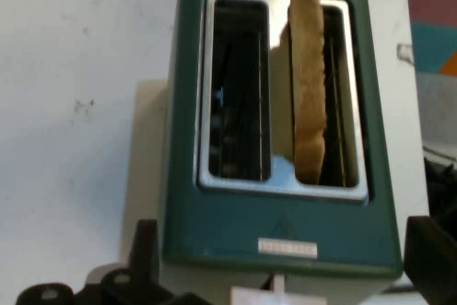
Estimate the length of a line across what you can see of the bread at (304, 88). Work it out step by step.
Actual size ≈ 1.6 cm
Edges: (293, 89), (324, 88)
Size in pixels = √((324 − 293)² + (89 − 88)²) = 31 px
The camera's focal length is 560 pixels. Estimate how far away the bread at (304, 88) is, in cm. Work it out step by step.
Depth = focal length × actual size / size in pixels = 560 × 1.6 / 31 = 28.9 cm
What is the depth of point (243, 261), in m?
0.282
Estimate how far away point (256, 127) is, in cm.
35.0
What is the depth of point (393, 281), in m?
0.288
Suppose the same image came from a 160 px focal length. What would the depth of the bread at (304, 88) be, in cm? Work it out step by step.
Depth = focal length × actual size / size in pixels = 160 × 1.6 / 31 = 8.3 cm
